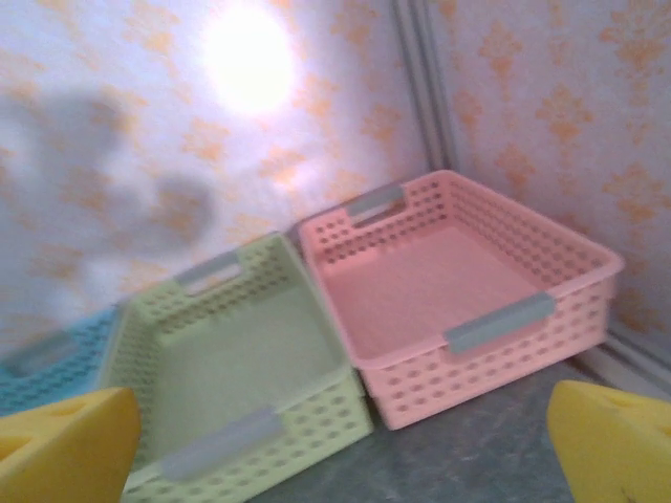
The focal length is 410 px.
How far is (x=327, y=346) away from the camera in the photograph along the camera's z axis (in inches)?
16.81

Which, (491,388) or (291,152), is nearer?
(491,388)

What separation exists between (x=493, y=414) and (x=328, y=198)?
337 millimetres

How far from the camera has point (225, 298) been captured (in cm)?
52.2

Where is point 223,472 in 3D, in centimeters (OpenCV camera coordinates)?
(-7.8, 15.1, 27.3)

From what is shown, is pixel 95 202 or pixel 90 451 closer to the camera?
pixel 90 451

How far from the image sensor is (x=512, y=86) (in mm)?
401

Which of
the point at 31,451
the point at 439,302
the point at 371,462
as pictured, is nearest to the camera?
the point at 31,451

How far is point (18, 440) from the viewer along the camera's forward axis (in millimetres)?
71

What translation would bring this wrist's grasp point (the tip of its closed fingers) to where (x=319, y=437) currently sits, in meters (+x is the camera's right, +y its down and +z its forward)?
(-0.015, 0.102, 0.203)

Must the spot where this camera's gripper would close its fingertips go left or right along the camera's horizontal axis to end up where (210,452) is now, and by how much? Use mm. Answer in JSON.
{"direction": "left", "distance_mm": 81}

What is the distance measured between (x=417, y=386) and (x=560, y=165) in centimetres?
25.2

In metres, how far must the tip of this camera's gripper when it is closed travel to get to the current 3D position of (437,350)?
0.206

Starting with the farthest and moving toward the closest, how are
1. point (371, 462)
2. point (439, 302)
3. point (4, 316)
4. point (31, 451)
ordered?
point (4, 316) → point (439, 302) → point (371, 462) → point (31, 451)

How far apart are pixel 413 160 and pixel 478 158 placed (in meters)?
0.095

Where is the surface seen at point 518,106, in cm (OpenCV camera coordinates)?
(17.7, -14.1, 40.4)

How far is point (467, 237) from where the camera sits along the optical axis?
0.526 metres

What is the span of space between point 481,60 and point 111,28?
0.381 m

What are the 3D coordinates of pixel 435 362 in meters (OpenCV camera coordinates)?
(0.068, 0.081, 0.291)

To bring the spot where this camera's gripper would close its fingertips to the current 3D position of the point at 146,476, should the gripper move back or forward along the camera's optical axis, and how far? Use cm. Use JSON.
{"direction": "forward", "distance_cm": 15.5}

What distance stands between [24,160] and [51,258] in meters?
0.111

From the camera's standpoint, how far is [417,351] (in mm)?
272

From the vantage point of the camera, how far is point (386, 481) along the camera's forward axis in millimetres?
289

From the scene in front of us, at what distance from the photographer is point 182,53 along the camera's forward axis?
0.439 meters

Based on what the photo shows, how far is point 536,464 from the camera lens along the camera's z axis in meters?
0.267

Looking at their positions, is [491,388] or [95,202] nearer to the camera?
[491,388]

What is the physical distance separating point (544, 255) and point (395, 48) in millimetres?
312
